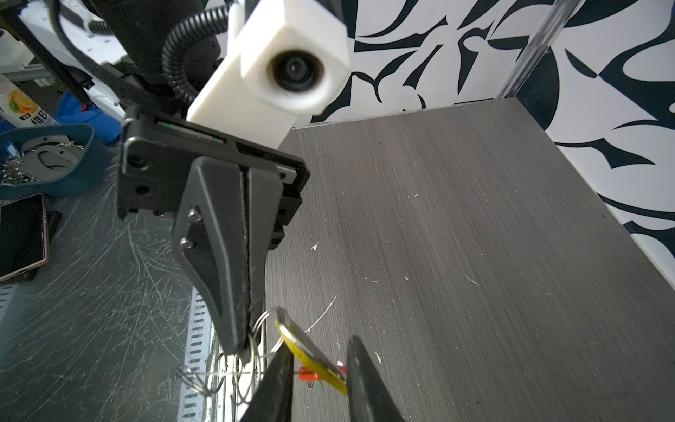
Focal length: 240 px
[request] Compute the distance from the fingertips to the yellow key tag at (310, 356). In metres, please. Answer in a sentence.
[reply] It measures 0.006 m.
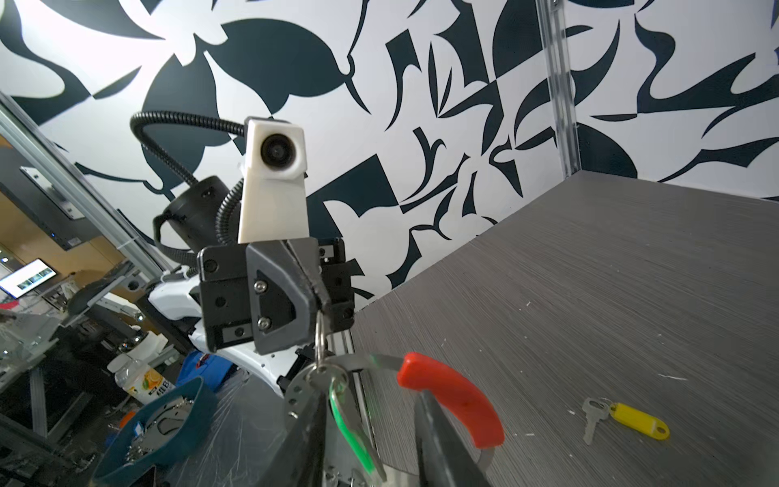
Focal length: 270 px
[request] Compute the distance from the fingertips to the yellow key tag at (640, 421). In metres, please. Answer in a sentence.
[reply] It measures 0.388 m.
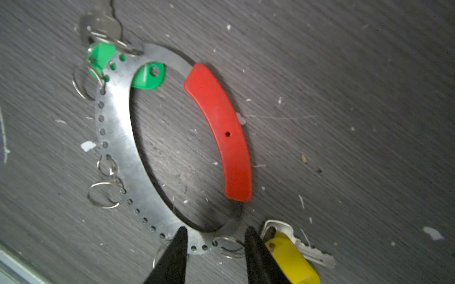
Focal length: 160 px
[request] Compute the distance from the fingertips to the yellow key at (290, 258). In metres, please. Answer in a sentence.
[reply] It measures 0.049 m.
